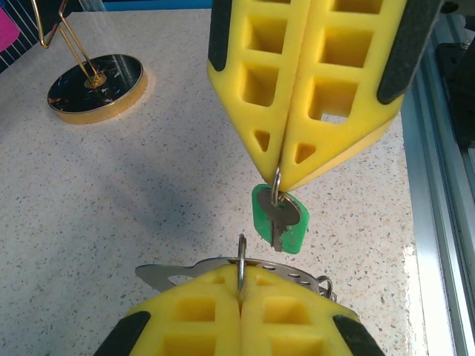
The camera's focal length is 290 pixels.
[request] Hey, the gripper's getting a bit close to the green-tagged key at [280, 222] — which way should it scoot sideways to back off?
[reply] left
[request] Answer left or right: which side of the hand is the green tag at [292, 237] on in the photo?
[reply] right
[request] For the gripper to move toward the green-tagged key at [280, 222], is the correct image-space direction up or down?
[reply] up
